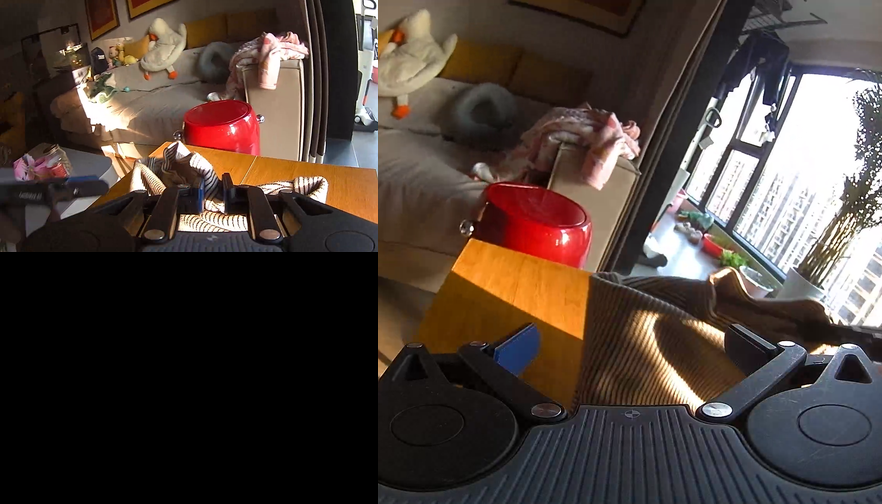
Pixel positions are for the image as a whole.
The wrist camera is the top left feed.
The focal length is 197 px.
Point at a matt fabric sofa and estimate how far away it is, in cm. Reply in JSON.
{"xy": [157, 102], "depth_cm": 121.2}
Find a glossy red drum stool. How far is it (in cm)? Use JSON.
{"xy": [223, 125], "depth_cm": 54.1}
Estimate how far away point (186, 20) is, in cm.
157.5
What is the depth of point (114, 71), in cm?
196.9
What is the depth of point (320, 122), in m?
0.92
